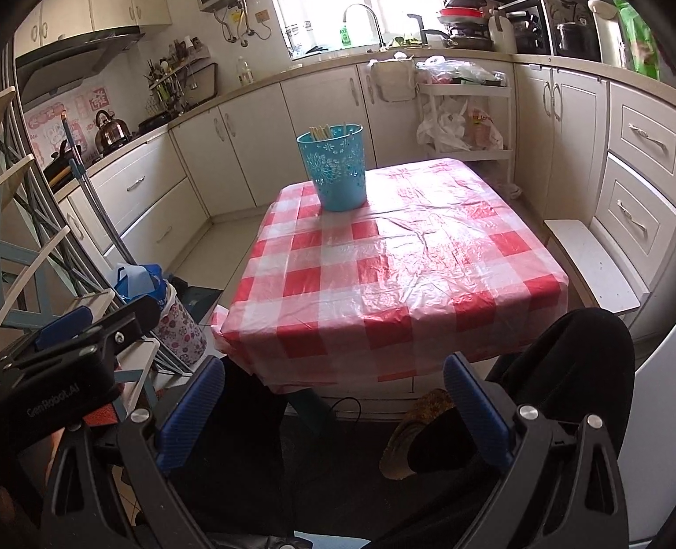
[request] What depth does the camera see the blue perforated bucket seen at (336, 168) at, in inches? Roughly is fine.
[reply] Roughly 19 inches.
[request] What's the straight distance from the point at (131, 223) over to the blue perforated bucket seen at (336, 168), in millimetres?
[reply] It's about 1169 millimetres.
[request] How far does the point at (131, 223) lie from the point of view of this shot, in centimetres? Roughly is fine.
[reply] About 105 centimetres from the camera.
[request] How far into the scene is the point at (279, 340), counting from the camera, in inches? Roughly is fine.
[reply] 14 inches or so.
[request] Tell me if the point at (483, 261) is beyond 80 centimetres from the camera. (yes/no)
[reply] no
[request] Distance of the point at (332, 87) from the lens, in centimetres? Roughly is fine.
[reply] Roughly 105 centimetres from the viewpoint.
